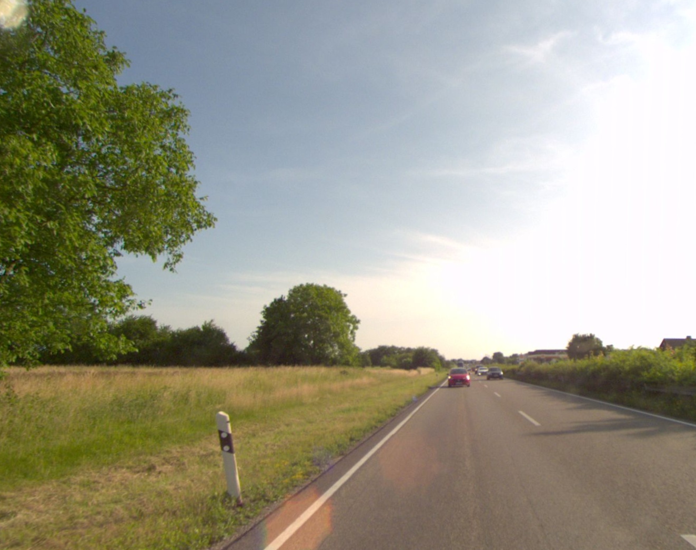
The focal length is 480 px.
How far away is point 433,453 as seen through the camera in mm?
8611

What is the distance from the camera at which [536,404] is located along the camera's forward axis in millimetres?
17557

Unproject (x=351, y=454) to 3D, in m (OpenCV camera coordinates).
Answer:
(0.08, 3.65, 9.56)

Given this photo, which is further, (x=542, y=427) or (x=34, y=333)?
(x=34, y=333)

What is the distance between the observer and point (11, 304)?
54.1ft

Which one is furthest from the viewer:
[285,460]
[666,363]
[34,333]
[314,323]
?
[314,323]

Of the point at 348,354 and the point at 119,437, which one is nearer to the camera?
the point at 119,437

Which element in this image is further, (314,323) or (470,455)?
(314,323)

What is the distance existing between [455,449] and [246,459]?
13.1 feet

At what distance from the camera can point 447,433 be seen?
11.3m

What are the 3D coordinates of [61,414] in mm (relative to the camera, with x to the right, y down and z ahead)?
(-7137, 3737, 13882)

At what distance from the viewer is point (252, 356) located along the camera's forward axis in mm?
59813

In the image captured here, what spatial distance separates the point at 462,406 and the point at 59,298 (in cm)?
1315

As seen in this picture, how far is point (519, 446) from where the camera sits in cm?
875

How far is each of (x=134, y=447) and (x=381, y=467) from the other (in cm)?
572

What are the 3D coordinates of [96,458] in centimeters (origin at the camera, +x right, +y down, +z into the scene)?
(-461, 352, 984)

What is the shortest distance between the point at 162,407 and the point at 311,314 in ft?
133

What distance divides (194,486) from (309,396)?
15537 mm

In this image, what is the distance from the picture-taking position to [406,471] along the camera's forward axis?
7266 millimetres

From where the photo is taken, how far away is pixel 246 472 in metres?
8.06

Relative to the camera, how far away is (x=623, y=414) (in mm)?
12928

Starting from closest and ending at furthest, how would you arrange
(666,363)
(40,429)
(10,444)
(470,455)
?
(470,455), (10,444), (40,429), (666,363)

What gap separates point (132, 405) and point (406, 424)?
25.4 ft
